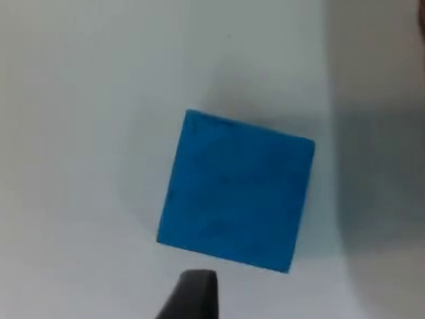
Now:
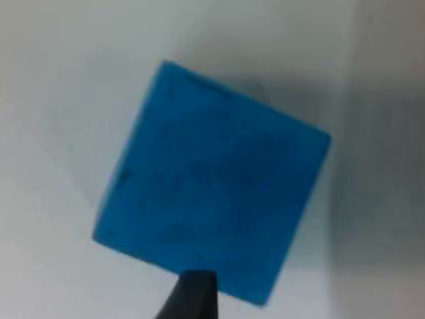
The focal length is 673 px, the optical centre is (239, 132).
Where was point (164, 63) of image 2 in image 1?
[188, 112]
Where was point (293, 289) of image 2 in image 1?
[318, 273]
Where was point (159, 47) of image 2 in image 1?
[186, 106]
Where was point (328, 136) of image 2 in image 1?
[313, 143]
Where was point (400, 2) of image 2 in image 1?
[361, 42]
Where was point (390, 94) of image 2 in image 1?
[366, 111]
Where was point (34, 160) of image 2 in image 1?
[109, 202]
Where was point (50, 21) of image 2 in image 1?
[106, 101]
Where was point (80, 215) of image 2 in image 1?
[148, 238]
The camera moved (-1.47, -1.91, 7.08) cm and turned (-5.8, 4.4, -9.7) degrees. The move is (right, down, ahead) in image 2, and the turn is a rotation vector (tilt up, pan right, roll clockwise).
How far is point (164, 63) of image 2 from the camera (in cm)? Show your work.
Match in image 1: (188, 112)
Lens distortion: small
With the camera's turn undone = (188, 112) rotated by (5.8, -4.4, 9.7) degrees = (145, 30)
Parallax in y = 30 - 63 = -33 px
Pixels from centre = 30 - 132 = -102 px
Depth = (focal length · move down - pixels from centre · move ahead) / parallax = (673 · (-1.91) - (-102) · 7.08) / (-33) = (-1285.43 - (-722.16)) / (-33) = -563.27 / (-33) = 17.1 cm
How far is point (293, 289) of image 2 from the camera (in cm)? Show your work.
Match in image 1: (318, 273)
Lens distortion: small
With the camera's turn undone = (318, 273) rotated by (5.8, -4.4, 9.7) degrees = (247, 210)
Parallax in y = 210 - 289 = -79 px
Pixels from centre = 210 - 132 = 78 px
Depth = (focal length · move down - pixels from centre · move ahead) / parallax = (673 · (-1.91) - 78 · 7.08) / (-79) = (-1285.43 - 552.24) / (-79) = -1837.67 / (-79) = 23.3 cm
